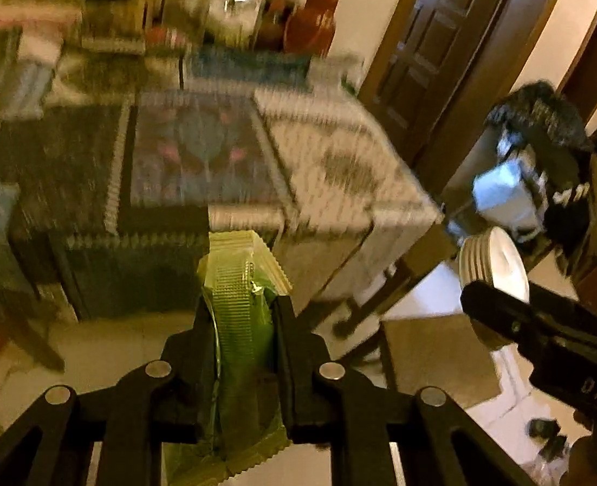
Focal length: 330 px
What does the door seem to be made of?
Dark brown wood
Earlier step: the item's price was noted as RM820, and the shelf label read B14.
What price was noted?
RM820
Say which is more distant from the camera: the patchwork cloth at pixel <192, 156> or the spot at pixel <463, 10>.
the spot at pixel <463, 10>
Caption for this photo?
Black grippers near a cloth-covered table
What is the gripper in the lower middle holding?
It is holding a shiny green wrapper.
